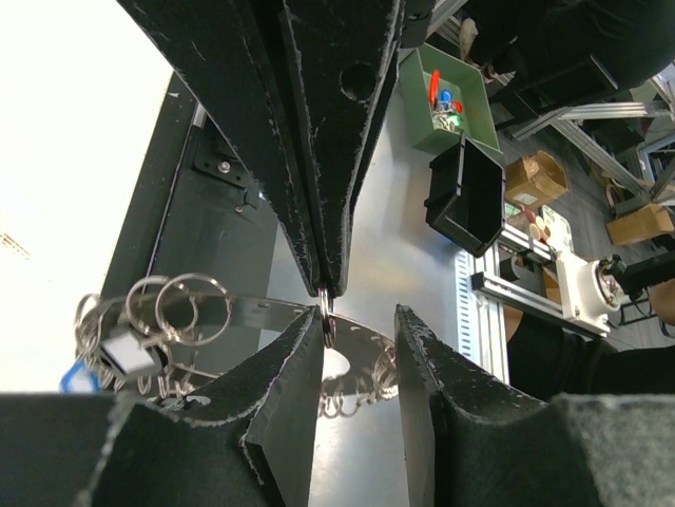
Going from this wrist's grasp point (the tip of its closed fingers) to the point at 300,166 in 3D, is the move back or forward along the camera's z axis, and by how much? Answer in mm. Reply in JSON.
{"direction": "back", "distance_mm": 34}

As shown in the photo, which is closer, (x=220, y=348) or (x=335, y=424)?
(x=220, y=348)

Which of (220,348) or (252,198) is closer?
(220,348)

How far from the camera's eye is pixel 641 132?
3.70 metres

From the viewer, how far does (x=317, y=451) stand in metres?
0.52

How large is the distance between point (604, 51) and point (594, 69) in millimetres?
67

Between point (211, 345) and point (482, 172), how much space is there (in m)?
0.58

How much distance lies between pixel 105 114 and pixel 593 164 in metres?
4.42

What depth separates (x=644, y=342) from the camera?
307.7cm

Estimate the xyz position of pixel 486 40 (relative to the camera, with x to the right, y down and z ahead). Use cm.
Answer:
(74.2, -105.5, 222.8)

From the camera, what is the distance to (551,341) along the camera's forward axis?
956 millimetres

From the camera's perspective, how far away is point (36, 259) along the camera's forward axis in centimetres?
42.5

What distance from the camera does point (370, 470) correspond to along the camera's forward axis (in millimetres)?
549

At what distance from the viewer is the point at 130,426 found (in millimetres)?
34

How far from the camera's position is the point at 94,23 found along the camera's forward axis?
1.747 feet

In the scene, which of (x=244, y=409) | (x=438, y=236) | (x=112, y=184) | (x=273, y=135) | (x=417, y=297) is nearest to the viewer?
(x=244, y=409)

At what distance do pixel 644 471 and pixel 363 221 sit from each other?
2.157 ft

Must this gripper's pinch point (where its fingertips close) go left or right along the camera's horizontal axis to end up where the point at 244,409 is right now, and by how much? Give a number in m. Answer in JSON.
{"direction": "left", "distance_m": 0.022}

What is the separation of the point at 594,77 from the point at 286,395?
6.464 ft

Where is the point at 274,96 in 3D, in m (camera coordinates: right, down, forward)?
(-0.013, -0.033, 0.099)

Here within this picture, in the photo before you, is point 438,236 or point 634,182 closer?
point 438,236

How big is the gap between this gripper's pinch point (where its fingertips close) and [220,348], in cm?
37.8

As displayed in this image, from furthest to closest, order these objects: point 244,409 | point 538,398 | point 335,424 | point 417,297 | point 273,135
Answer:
point 538,398 > point 417,297 > point 335,424 > point 273,135 > point 244,409

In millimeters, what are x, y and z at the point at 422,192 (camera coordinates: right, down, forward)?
(148, -105, 789)

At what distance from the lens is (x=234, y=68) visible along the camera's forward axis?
0.303ft

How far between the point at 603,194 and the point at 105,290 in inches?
175.80

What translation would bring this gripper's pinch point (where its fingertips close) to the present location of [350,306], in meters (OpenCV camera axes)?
(0.010, 0.052, 0.467)
